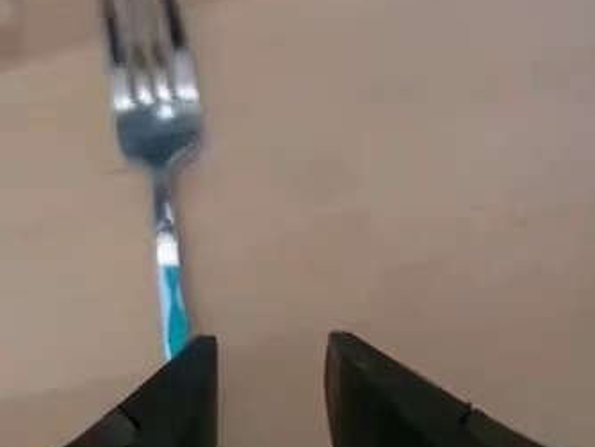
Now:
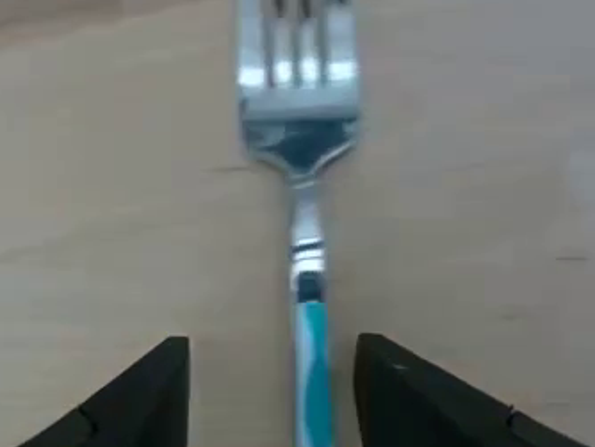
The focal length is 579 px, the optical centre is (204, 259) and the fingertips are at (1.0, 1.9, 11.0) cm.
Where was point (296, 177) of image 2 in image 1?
[156, 174]
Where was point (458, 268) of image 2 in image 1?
[281, 238]
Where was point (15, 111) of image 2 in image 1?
out of view
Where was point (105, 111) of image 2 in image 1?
[18, 134]
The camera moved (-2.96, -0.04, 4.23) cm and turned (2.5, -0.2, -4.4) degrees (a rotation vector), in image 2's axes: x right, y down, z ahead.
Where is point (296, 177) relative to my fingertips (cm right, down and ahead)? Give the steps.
In image 1: (156, 174)
Lens distortion: small
Without the rotation = (156, 174) rotated by (-2.5, 0.2, 4.4) degrees = (164, 196)
Shift in x = 164 − 296 = -132 px
Pixels from centre = 164 − 204 = -40 px
Depth = (focal length × move right − pixels from centre × move ahead) / shift = (579 × (-2.96) − (-40) × 4.23) / (-132) = (-1713.84 − (-169.2)) / (-132) = -1544.64 / (-132) = 11.7 cm
Right of the camera = (x − centre x) × depth / focal length = (296 − 204) × 11.7 / 579 = 1.9 cm
Down from the camera = (y − centre y) × depth / focal length = (177 − 259) × 11.7 / 579 = -1.7 cm
Offset = (right, down, depth) − fingertips = (1.9, -1.7, 11.7) − (1.0, 1.9, 11.0) = (0.9, -3.6, 0.7) cm
Between the fingers? no
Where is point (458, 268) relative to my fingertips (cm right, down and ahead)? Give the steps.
In image 1: (281, 238)
Lens distortion: small
Without the rotation = (281, 238) rotated by (-2.5, 0.2, 4.4) degrees = (283, 269)
Shift in x = 283 − 458 = -175 px
Pixels from centre = 283 − 204 = 79 px
Depth = (focal length × move right − pixels from centre × move ahead) / shift = (579 × (-2.96) − 79 × 4.23) / (-175) = (-1713.84 − 334.17) / (-175) = -2048.01 / (-175) = 11.7 cm
Right of the camera = (x − centre x) × depth / focal length = (458 − 204) × 11.7 / 579 = 5.1 cm
Down from the camera = (y − centre y) × depth / focal length = (268 − 259) × 11.7 / 579 = 0.2 cm
Offset = (right, down, depth) − fingertips = (5.1, 0.2, 11.7) − (1.0, 1.9, 11.0) = (4.1, -1.7, 0.7) cm
Between the fingers? maybe
